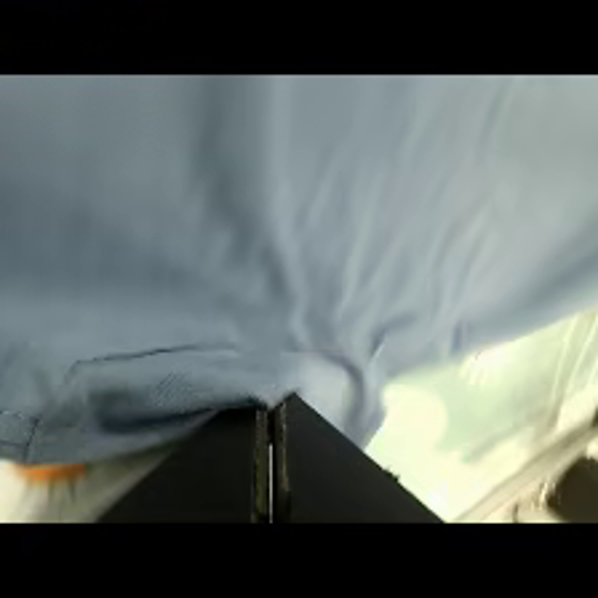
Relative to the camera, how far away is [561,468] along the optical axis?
0.62 m

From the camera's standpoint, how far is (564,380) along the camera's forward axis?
56.6cm

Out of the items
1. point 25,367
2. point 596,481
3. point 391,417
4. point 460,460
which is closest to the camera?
point 25,367

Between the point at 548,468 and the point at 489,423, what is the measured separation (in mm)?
174

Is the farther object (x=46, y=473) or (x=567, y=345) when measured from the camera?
(x=567, y=345)

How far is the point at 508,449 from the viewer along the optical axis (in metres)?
0.53

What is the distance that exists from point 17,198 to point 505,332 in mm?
339

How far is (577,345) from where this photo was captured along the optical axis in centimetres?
55.6

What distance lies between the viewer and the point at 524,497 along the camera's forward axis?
0.59 metres

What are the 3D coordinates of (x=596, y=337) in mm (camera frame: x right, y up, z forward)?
(289, -26, 582)

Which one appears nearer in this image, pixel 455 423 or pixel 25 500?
pixel 25 500

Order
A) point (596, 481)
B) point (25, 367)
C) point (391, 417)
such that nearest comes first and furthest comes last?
1. point (25, 367)
2. point (391, 417)
3. point (596, 481)

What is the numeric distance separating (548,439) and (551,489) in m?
0.06

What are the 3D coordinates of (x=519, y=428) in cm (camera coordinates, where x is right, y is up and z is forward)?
(19.8, -9.8, 52.8)

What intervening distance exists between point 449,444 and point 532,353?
10.6 centimetres

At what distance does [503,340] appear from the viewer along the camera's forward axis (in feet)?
1.42

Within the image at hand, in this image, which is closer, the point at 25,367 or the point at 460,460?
the point at 25,367

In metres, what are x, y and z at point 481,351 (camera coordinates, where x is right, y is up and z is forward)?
(0.132, -0.027, 0.417)

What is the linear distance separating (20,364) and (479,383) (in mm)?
329

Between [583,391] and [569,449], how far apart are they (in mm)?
66

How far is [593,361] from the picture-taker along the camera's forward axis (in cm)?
60.7

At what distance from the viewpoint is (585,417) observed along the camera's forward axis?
65.8 cm

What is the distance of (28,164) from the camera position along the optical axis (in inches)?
6.68
